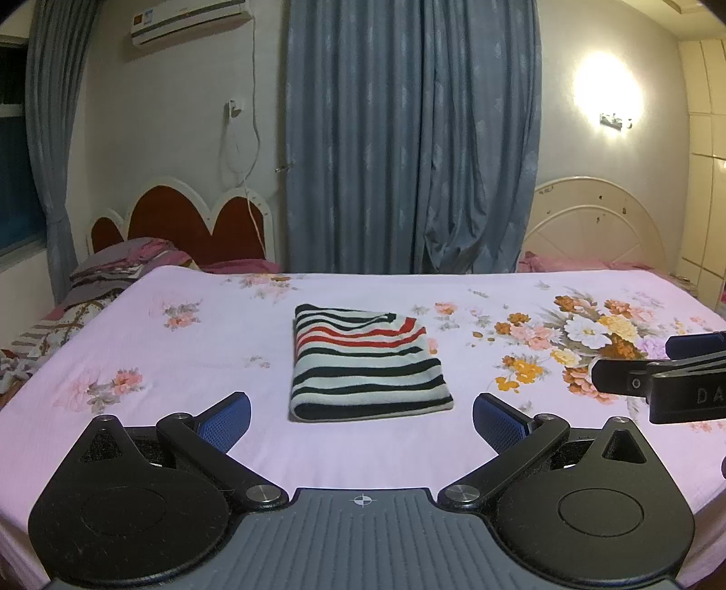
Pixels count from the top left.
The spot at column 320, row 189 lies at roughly 1.84 meters from the camera.
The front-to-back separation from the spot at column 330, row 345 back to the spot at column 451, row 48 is 0.91 meters.
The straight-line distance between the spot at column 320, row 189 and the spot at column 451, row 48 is 1.20 meters.
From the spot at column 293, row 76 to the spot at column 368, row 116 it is 0.50 meters.
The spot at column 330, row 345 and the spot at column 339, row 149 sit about 1.52 meters from each other.
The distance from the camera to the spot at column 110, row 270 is 1.35 meters.
